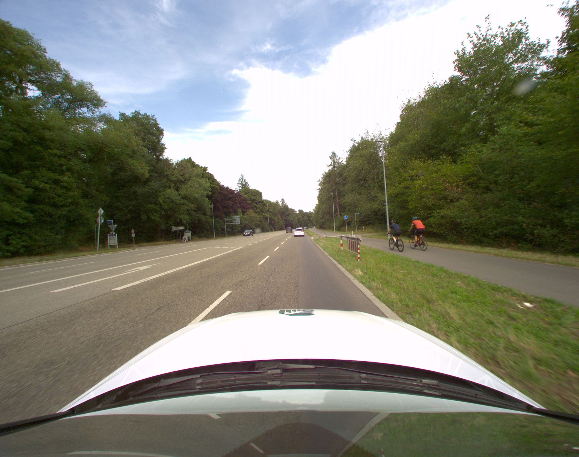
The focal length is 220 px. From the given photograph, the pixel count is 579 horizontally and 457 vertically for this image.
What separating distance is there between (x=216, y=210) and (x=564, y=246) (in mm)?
51835

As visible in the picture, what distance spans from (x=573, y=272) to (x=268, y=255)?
444 inches

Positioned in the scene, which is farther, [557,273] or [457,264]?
[457,264]

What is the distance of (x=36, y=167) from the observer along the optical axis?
17.5m

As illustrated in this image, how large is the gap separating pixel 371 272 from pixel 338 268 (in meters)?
1.31

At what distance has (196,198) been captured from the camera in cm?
3648

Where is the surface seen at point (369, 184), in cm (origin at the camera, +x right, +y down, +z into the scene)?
(1392, -767, 3974)

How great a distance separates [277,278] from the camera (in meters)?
7.00

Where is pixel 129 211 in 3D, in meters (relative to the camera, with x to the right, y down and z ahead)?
(-25.39, -2.45, 33.62)

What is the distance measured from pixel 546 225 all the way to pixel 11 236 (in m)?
32.6

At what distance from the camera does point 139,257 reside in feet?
45.8

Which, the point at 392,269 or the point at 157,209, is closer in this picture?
the point at 392,269

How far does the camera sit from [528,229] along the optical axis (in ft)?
25.8

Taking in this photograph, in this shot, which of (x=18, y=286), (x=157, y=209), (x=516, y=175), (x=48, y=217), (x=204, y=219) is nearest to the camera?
(x=18, y=286)

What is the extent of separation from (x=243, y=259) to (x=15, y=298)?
23.8ft

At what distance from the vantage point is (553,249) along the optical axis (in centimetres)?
750

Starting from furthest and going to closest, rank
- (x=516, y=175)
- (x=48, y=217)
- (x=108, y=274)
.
(x=48, y=217) → (x=516, y=175) → (x=108, y=274)

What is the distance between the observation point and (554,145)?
6706 mm

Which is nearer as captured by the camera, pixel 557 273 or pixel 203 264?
pixel 557 273

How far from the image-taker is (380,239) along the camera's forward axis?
19657 mm

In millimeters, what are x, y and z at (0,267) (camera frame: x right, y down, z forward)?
(-14912, 2043, 11009)

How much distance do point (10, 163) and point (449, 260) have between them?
28588 millimetres

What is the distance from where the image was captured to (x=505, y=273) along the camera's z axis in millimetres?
5854
